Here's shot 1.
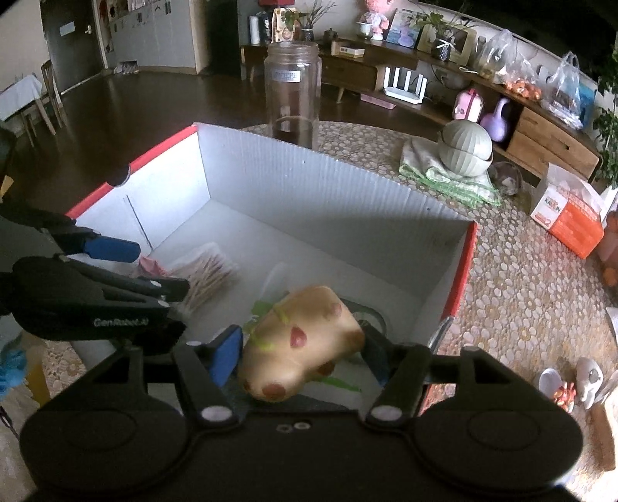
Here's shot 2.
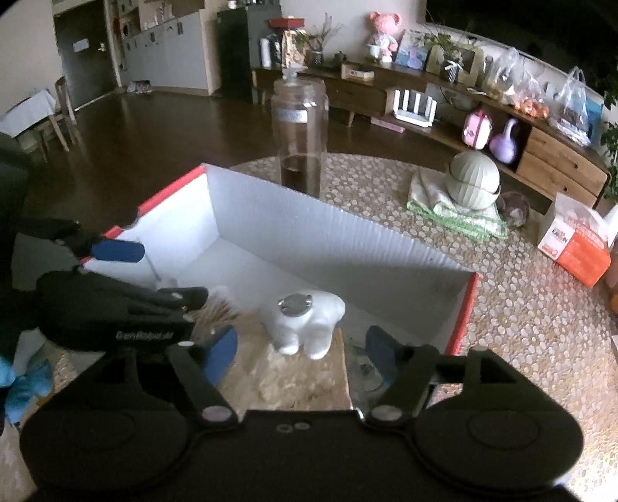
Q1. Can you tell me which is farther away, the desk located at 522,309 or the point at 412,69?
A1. point at 412,69

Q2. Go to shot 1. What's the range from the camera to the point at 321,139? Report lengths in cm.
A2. 43.9

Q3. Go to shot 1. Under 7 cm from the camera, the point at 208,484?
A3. Yes

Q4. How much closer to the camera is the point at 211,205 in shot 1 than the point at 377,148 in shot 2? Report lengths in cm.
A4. 122.1

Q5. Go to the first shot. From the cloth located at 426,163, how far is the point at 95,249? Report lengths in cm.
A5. 42.2

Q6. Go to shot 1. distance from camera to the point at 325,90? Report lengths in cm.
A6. 175.7

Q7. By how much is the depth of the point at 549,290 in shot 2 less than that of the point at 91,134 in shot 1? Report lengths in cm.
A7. 142.4

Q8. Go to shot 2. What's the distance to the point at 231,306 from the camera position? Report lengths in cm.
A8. 26.0

